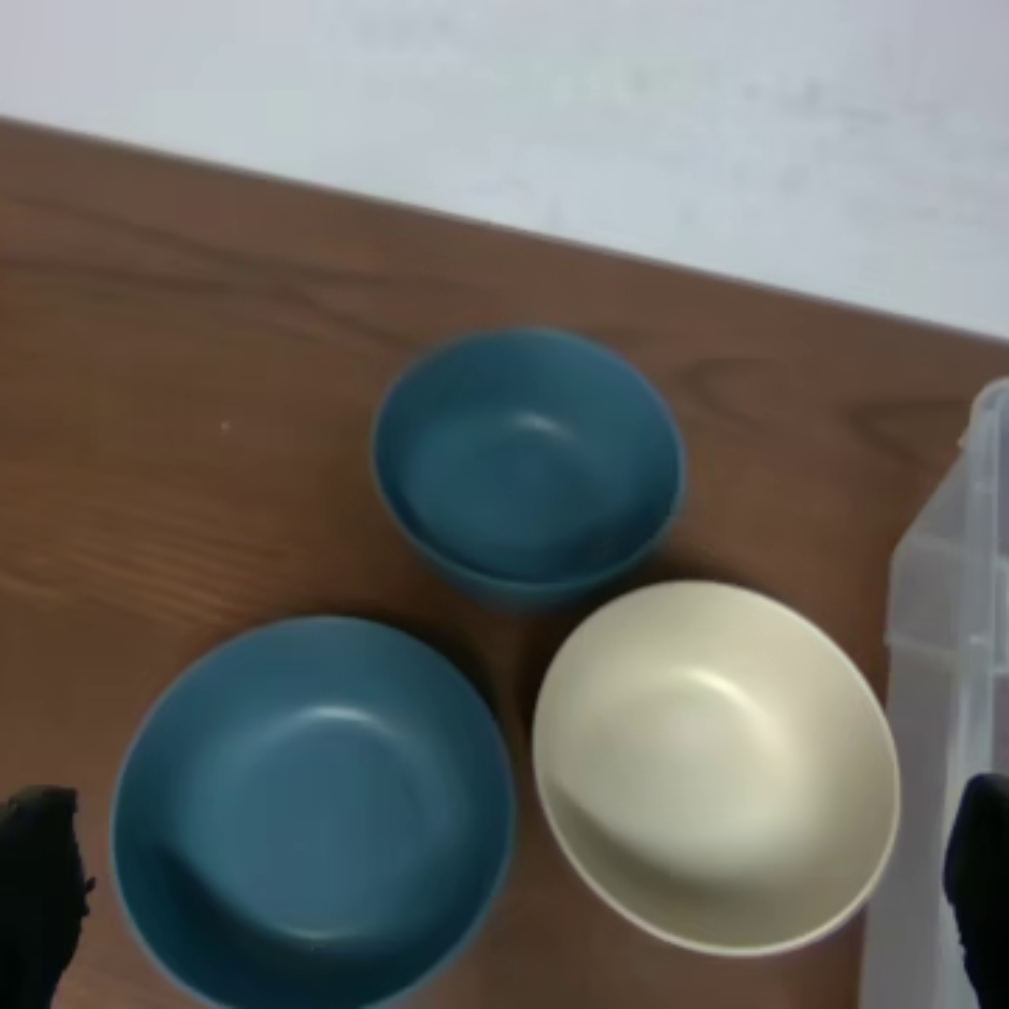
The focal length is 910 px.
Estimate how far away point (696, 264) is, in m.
0.650
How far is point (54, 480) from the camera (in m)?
0.526
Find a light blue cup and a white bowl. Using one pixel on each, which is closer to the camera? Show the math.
Light blue cup: at (525, 430), depth ≈ 56.5 cm
White bowl: at (718, 774), depth ≈ 46.9 cm
Comparison: 46.9 < 56.5
Answer: white bowl
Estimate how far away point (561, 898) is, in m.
0.433
